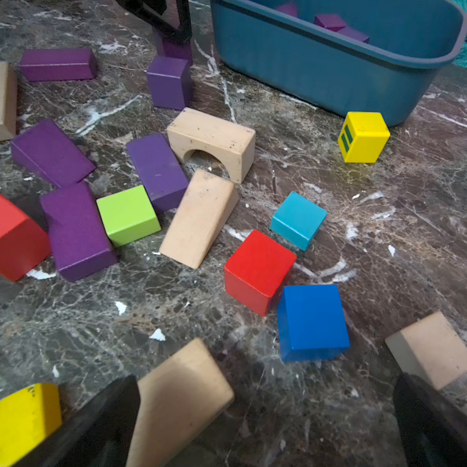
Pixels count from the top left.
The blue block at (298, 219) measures 1 inch across.
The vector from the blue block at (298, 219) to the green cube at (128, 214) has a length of 4 inches.
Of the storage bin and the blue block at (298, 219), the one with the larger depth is the storage bin.
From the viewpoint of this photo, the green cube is 7 inches away.
